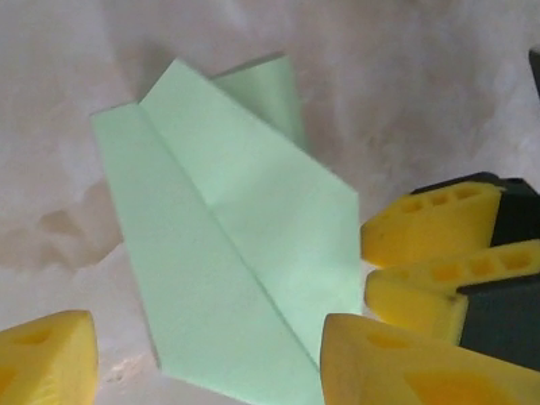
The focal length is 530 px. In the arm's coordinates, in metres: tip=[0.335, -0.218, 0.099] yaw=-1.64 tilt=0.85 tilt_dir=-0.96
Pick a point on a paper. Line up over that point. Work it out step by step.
Paper: at (227, 249)
Spot straight below the gripper: (21, 268)
Offset right in the picture ≈ 0.082 m
Offset up in the picture ≈ -0.002 m
Picture right, in the arm's axes = (cos(yaw), sin(yaw)) = (cos(-1.64), sin(-1.64)) = (-0.069, -0.998)
Picture up, in the arm's axes = (-sin(yaw), cos(yaw)) = (0.998, -0.069)
Move = offset right × picture right + offset up × picture up = 0.082 × (-0.069, -0.998) + (-0.002) × (0.998, -0.069) = (-0.008, -0.082) m
New position = tip + move = (0.335, -0.218) + (-0.008, -0.082) = (0.327, -0.300) m
Length of the move = √((-0.008)² + (-0.082)²) = 0.082 m
Lined up before the move (within 0.02 m)? 0.082 ≥ 0.02, so no
